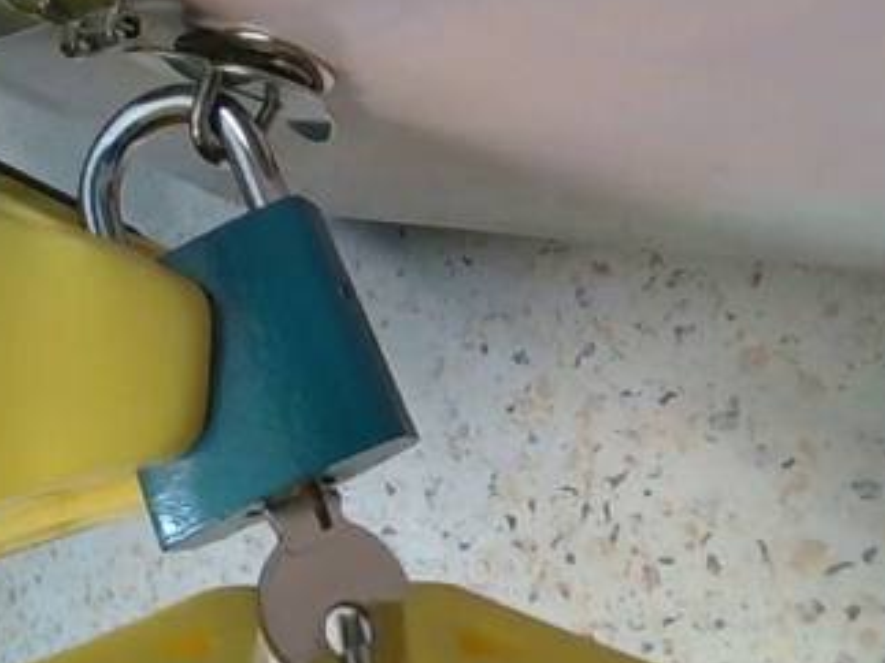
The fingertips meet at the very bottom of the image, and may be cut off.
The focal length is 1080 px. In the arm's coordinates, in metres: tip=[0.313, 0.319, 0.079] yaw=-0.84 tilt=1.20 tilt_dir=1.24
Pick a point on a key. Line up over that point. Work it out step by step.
Key: pixel (327, 587)
Going straight down, the gripper lands at: (332, 642)
Offset right in the image: about 0.003 m
Offset up in the image: about 0.004 m
Image right, in the arm's axes = (cos(yaw), sin(yaw)) = (cos(-0.84), sin(-0.84)) = (0.667, -0.745)
Image up, in the arm's axes = (-sin(yaw), cos(yaw)) = (0.745, 0.667)
Move = offset right * image right + offset up * image up = 0.003 * (0.667, -0.745) + 0.004 * (0.745, 0.667) = (0.005, 0.000) m
Target = tip + move = (0.313, 0.319) + (0.005, 0.000) = (0.318, 0.319) m
Distance to move = sqrt(0.005^2 + 0.000^2) = 0.005 m
Lined up to begin with (within 0.02 m)? 0.005 < 0.02, so yes
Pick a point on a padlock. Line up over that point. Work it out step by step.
Padlock: pixel (283, 357)
Going straight down, the gripper lands at: (332, 642)
Offset right in the image: about 0.007 m (measured in the arm's xy plane; from this camera angle, the point appears left of the landing spot)
Offset up in the image: about 0.022 m
Image right, in the arm's axes = (cos(yaw), sin(yaw)) = (cos(-0.84), sin(-0.84)) = (0.667, -0.745)
Image up, in the arm's axes = (-sin(yaw), cos(yaw)) = (0.745, 0.667)
Move = offset right * image right + offset up * image up = 0.007 * (0.667, -0.745) + 0.022 * (0.745, 0.667) = (0.021, 0.009) m
Target = tip + move = (0.313, 0.319) + (0.021, 0.009) = (0.334, 0.328) m
Distance to move = sqrt(0.021^2 + 0.009^2) = 0.023 m
Lined up to begin with (within 0.02 m)? 0.023 >= 0.02, so no
